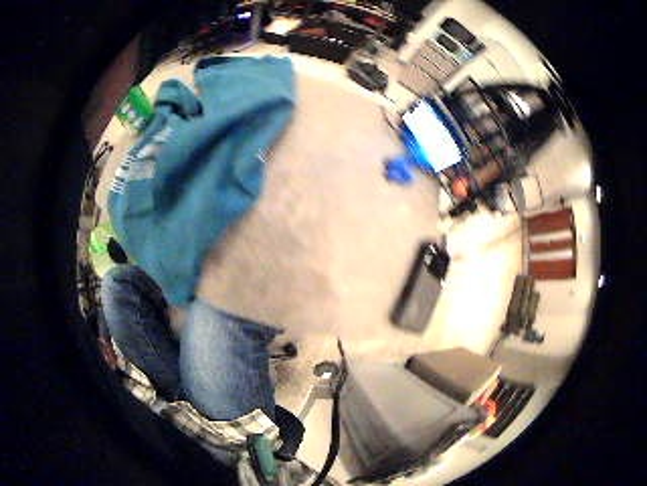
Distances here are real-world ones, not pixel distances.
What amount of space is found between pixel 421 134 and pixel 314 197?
0.789 ft

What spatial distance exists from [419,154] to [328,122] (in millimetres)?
176

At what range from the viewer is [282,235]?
18.5 centimetres

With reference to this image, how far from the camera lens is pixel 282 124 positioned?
17.1 centimetres

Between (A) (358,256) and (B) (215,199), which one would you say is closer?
(B) (215,199)

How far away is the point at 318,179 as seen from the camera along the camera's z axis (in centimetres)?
20.4

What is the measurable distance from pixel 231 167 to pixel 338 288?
0.201m

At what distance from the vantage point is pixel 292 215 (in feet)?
0.626

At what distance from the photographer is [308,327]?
0.573 ft

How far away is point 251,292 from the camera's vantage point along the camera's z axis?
0.553ft

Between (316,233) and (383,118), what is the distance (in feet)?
0.862

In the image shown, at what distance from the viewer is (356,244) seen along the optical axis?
0.207 metres

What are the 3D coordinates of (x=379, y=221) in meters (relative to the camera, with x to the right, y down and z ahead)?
(0.075, -0.018, 0.218)

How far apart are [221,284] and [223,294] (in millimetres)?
13

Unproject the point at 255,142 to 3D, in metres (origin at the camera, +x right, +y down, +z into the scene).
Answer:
(-0.087, -0.110, 0.155)

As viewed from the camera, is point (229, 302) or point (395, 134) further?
point (395, 134)

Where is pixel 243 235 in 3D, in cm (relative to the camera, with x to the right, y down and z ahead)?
(-10.5, 0.2, 17.5)

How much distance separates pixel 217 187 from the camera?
14.4 centimetres

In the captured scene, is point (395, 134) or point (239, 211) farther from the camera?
point (395, 134)

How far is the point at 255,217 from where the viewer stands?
7.12 inches

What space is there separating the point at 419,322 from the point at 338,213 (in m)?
0.211
